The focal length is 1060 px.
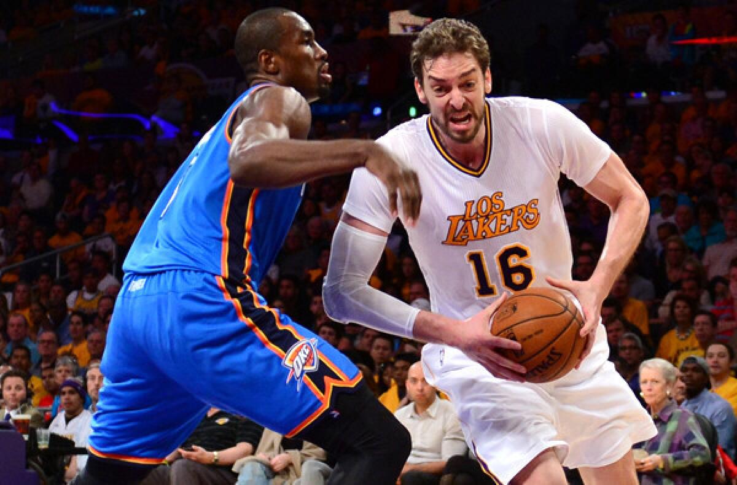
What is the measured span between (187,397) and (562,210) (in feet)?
5.18

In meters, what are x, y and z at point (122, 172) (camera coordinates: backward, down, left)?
(-14.55, -0.96, 3.36)

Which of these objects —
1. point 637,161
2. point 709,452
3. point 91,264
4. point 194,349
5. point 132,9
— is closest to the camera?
point 194,349

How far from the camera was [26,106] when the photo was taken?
16.4 meters

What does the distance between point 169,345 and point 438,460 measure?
15.1ft

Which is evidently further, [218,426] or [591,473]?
[218,426]

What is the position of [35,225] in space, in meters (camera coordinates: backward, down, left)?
(-14.07, -0.23, 4.41)

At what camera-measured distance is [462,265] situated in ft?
12.7

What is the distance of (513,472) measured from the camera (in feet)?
11.8

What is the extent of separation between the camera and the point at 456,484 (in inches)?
274

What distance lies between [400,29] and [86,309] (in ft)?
15.4

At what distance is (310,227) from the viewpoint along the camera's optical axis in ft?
36.8

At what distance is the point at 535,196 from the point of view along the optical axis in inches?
152

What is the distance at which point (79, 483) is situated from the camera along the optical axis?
3.50 metres

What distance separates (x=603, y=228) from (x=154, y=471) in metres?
5.45

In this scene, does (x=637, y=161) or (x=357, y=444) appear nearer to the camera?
(x=357, y=444)

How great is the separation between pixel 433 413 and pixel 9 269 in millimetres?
7399

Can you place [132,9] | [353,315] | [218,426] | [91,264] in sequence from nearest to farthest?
[353,315] < [218,426] < [91,264] < [132,9]

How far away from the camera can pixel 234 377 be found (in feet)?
10.2

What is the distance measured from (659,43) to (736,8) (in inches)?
36.5

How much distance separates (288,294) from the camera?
10.3 m

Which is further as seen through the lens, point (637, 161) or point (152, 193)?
point (152, 193)

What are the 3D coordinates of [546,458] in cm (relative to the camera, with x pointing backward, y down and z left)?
(-358, 73, -60)
